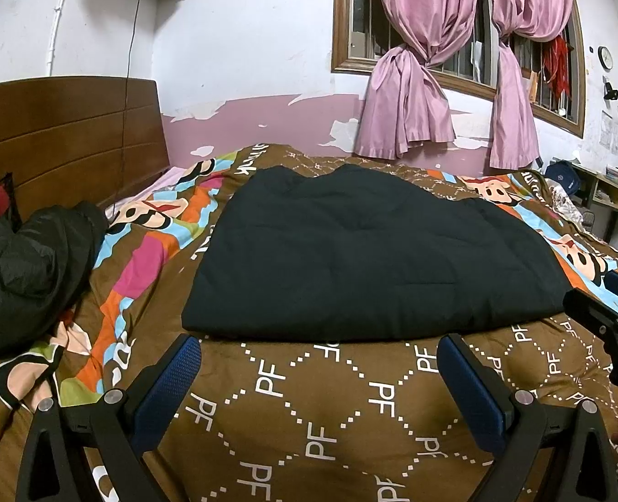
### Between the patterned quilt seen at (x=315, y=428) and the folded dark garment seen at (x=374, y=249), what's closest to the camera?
The patterned quilt is closest.

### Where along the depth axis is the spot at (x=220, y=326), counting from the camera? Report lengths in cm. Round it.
Depth: 24 cm.

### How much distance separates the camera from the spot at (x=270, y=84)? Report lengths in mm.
The spot at (x=270, y=84) sits about 1148 mm away.

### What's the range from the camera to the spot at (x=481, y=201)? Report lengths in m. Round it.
Maybe 0.47 m.

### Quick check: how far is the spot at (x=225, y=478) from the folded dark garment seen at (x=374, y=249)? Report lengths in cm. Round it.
About 25 cm apart.

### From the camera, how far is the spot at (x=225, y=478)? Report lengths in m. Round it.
About 0.16 m from the camera.

